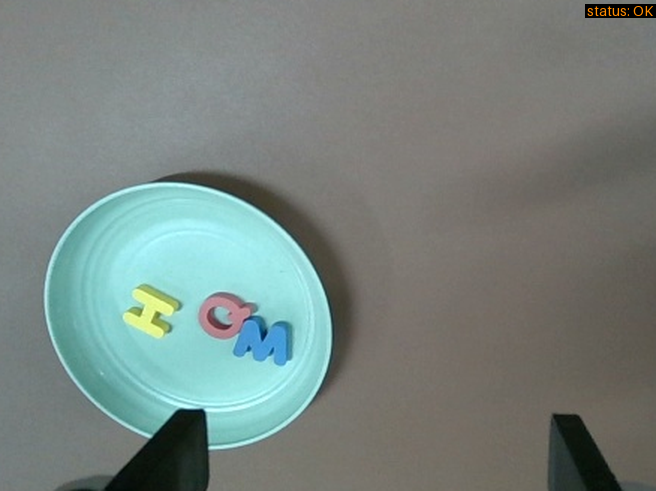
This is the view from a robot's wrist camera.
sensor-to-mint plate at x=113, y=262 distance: 405mm
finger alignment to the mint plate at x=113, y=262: Left: 203mm, up: 13mm
